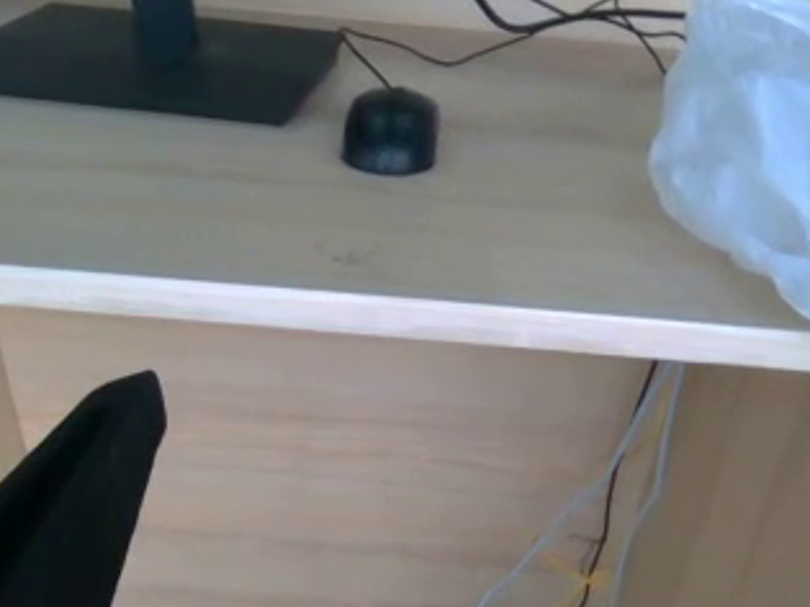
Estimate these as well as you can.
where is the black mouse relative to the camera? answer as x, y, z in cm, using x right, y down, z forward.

(-1.9, -15.9, 44.3)

